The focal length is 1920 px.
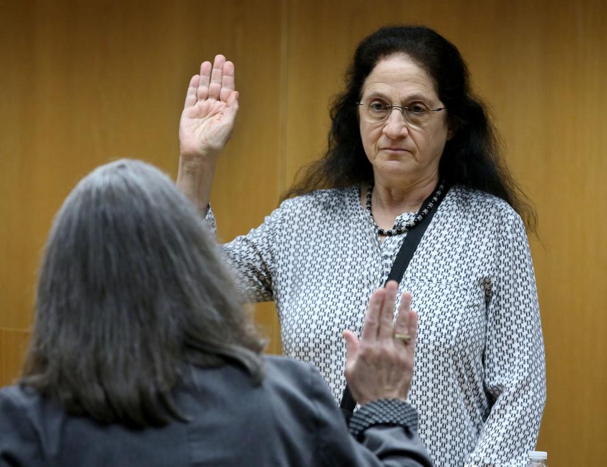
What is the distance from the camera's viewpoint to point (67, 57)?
9.16m

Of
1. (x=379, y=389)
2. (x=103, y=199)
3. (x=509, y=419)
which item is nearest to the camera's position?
(x=103, y=199)

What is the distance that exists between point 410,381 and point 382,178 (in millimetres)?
1838

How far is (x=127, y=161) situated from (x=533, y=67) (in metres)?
4.87

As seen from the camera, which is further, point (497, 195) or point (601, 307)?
point (601, 307)

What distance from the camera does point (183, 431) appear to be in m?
3.01

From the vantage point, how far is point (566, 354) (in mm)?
7969

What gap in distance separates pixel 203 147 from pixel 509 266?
101 centimetres

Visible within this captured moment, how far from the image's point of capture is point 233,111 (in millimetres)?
5730

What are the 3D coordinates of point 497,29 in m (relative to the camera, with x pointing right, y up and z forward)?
(0.82, 0.86, 8.07)

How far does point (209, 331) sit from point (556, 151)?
196 inches

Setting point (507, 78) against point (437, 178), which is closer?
point (437, 178)

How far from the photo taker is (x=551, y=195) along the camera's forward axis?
26.2 ft

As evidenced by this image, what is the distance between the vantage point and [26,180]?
30.7 ft

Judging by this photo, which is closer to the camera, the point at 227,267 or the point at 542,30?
the point at 227,267

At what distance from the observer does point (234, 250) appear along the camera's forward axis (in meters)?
5.66

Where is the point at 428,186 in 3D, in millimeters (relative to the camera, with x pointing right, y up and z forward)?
(368, 139, 5645)

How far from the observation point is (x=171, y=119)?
895 centimetres

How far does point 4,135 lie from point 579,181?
3.01 metres

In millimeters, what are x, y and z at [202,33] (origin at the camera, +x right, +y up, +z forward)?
(-470, 924, 8867)

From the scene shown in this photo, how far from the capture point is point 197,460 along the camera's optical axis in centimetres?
300

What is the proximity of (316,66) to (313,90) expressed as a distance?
11 cm

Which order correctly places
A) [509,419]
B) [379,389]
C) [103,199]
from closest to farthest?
[103,199] < [379,389] < [509,419]
